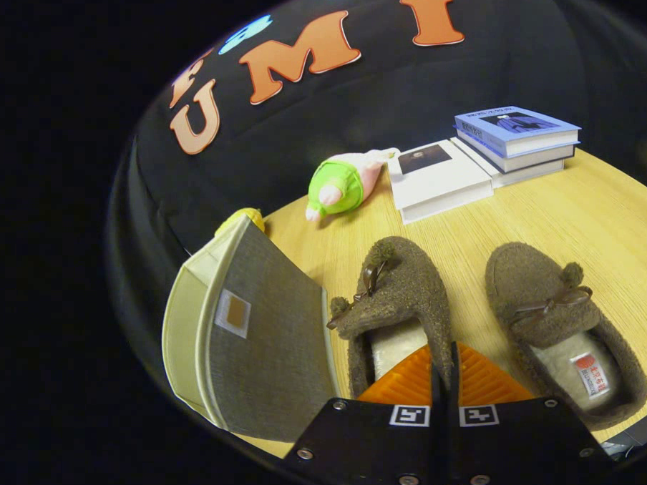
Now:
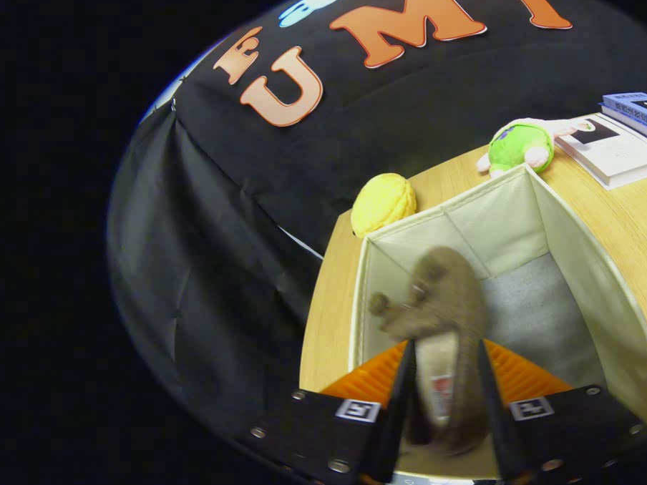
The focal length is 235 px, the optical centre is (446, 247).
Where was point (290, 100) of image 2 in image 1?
[198, 130]
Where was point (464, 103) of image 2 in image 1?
[324, 136]
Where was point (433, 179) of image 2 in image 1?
[288, 212]
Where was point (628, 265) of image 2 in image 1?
hidden
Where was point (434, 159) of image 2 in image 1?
[297, 191]
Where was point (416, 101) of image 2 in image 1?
[284, 135]
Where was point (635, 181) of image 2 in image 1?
[444, 211]
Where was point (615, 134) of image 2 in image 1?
[447, 158]
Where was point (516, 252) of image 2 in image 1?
hidden
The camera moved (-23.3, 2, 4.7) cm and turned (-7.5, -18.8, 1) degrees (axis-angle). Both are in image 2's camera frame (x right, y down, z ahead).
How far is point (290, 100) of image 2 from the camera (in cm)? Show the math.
Match in image 1: (198, 130)
Lens distortion: too large to triangulate
Depth ≈ 45.8 cm
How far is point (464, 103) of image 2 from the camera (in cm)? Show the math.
Match in image 1: (324, 136)
Lens distortion: too large to triangulate
Depth ≈ 54.8 cm
